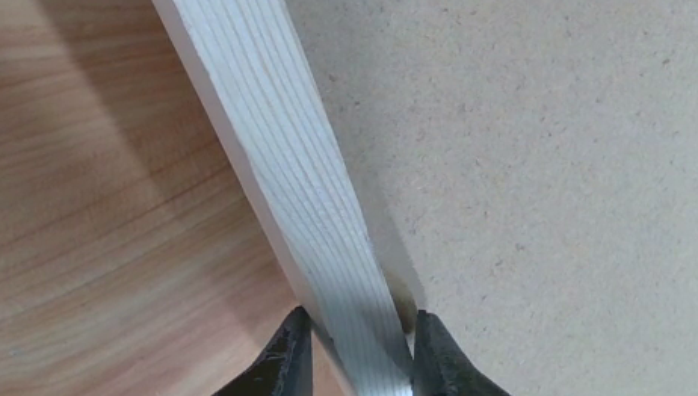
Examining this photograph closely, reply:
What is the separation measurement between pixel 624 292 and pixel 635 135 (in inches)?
2.07

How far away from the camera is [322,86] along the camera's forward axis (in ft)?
0.449

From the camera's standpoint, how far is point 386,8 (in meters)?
0.137

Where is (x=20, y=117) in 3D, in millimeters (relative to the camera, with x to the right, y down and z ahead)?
(-62, -15, 127)

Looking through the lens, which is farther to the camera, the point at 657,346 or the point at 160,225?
the point at 657,346

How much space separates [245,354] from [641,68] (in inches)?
4.97

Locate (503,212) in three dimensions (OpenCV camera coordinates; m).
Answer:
(0.040, 0.004, 0.166)

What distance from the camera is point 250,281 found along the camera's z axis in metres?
0.162

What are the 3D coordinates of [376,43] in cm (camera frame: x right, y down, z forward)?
(0.6, -3.2, 13.9)

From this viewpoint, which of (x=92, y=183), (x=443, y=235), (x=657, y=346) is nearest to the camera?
(x=92, y=183)

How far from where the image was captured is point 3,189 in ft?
0.428

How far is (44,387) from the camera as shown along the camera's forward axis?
14.7cm

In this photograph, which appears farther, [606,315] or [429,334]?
[606,315]

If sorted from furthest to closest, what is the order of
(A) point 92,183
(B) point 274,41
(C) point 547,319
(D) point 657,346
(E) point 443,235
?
1. (D) point 657,346
2. (C) point 547,319
3. (E) point 443,235
4. (A) point 92,183
5. (B) point 274,41

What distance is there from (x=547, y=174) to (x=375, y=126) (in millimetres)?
52

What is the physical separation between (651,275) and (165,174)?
0.151 metres

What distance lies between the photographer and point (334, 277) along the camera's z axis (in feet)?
0.440

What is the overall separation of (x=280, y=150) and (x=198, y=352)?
6.7 centimetres

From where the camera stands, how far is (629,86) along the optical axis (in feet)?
0.552

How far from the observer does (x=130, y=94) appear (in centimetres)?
13.5

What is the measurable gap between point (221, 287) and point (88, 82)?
0.056 metres

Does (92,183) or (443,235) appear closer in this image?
(92,183)

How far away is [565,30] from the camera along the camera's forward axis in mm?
155
